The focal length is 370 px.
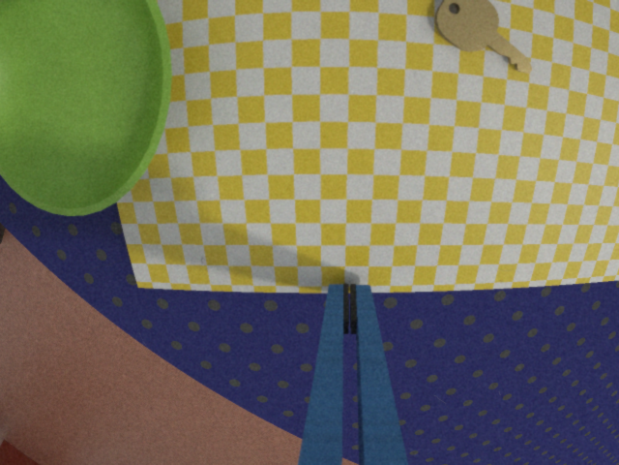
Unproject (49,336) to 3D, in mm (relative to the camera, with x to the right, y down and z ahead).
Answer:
(-1020, 400, 1173)

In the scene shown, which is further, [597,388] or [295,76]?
[597,388]

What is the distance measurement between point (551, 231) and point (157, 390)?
56.32 inches

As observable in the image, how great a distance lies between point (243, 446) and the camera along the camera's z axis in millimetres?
1372

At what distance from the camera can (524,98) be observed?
0.377ft

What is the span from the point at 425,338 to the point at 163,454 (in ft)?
5.957

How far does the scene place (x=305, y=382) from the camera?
0.604ft

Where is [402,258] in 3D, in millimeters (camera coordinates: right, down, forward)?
(37, 10, 146)

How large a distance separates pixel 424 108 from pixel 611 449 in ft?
1.260

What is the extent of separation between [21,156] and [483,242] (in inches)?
7.73

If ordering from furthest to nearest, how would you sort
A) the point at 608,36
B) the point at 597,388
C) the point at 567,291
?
1. the point at 597,388
2. the point at 567,291
3. the point at 608,36

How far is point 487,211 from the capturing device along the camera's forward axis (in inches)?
5.33

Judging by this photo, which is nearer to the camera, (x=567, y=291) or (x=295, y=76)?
(x=295, y=76)

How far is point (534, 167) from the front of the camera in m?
0.126

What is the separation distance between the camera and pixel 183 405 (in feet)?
4.165

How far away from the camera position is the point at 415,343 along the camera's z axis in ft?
0.556

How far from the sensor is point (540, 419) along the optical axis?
20.2 cm
